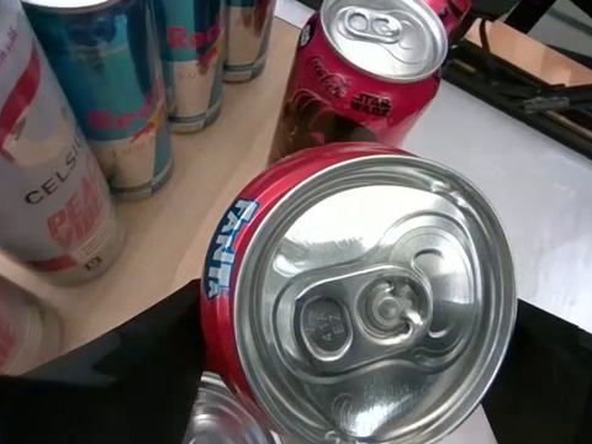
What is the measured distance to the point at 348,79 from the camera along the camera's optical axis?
15.6 cm

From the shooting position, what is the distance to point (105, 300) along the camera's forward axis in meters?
0.211

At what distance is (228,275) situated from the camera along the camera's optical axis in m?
0.075

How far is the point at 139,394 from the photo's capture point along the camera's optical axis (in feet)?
0.214

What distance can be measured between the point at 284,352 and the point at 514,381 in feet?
0.148

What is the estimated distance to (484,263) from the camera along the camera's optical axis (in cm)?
7.8

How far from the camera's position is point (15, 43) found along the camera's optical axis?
0.094 metres

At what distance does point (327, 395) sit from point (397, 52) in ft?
0.444

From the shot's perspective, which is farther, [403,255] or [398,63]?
[398,63]

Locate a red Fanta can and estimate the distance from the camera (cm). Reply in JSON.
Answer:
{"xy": [370, 296], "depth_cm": 7.7}

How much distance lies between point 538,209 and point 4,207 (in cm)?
53.3

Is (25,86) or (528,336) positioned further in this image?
(25,86)

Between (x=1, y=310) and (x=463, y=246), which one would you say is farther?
(x=1, y=310)

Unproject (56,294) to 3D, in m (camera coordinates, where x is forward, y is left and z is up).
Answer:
(0.207, 0.127, -0.038)

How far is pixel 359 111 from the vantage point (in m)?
0.161

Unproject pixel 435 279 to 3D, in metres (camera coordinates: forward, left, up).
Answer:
(0.078, -0.027, -0.011)

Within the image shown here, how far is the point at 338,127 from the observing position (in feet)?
0.556

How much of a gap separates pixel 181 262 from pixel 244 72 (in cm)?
13.9
